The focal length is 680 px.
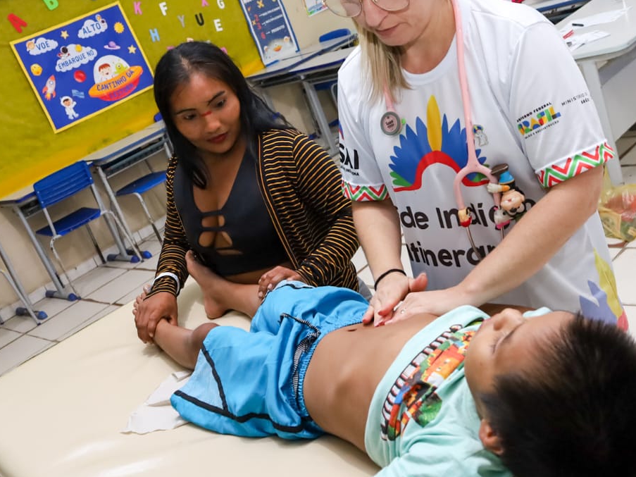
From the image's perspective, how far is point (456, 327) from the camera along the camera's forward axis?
3.85ft

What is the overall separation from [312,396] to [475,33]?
2.42 feet

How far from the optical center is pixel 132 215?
5670 mm

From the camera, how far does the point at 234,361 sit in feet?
4.89

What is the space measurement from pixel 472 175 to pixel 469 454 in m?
0.53

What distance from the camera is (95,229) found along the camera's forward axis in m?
5.42

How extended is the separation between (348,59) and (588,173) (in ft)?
1.76

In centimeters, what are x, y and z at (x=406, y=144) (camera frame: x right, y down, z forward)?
(17, -18, 131)

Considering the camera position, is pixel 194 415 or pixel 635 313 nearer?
pixel 194 415

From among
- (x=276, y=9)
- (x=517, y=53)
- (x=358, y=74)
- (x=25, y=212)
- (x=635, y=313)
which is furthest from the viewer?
(x=276, y=9)

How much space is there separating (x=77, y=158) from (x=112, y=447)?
438 centimetres

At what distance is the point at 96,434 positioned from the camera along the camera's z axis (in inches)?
61.1

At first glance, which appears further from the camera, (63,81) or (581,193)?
(63,81)

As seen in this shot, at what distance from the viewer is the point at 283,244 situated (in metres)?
1.94

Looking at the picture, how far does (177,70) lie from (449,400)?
1.18m

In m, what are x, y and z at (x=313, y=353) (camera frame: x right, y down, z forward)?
(-0.01, 0.24, 1.42)

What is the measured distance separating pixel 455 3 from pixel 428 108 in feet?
0.61

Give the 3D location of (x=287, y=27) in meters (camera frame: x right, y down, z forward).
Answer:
(-0.31, -2.13, 6.89)

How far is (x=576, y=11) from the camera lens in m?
4.03

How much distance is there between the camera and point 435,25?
1.19 meters

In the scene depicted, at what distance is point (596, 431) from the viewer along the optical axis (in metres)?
0.80

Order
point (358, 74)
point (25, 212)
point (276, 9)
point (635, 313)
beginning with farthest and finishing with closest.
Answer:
point (276, 9)
point (25, 212)
point (635, 313)
point (358, 74)
